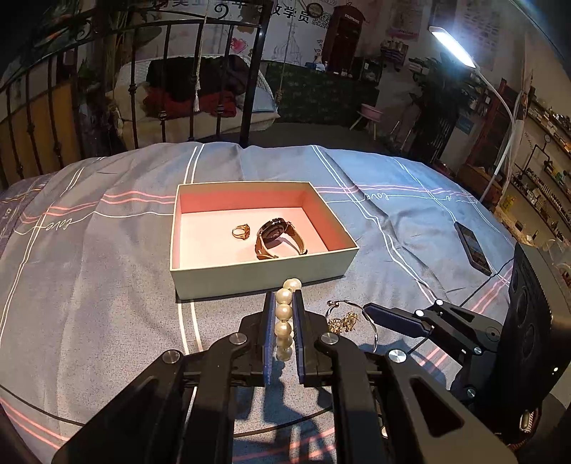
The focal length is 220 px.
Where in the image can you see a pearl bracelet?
(284, 315)

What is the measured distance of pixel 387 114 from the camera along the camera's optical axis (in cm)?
257.1

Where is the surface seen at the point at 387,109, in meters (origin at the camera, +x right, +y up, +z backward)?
(1.503, 1.915, -2.538)

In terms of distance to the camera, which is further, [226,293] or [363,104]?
[363,104]

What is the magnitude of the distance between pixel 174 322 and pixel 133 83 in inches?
30.18

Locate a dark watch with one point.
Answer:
(277, 233)

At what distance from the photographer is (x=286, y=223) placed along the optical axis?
0.28 meters

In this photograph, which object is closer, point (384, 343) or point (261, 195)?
point (384, 343)

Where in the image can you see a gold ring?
(241,231)

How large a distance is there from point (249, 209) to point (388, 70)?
3.54 meters

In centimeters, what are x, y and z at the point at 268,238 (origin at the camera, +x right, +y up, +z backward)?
(-2.0, 0.2, -27.7)

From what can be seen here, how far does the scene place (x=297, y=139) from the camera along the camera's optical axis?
1.98m

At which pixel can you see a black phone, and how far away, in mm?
(472, 248), 364 mm

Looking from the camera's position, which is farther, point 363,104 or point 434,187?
point 363,104

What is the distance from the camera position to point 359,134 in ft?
8.70

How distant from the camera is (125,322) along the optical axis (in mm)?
162

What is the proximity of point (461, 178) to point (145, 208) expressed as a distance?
260.7cm

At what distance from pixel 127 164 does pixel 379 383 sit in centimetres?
50.0

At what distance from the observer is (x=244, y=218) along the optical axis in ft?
1.03

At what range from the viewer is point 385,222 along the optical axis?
361 mm

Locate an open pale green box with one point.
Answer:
(257, 275)

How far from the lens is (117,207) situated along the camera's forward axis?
26.4 cm
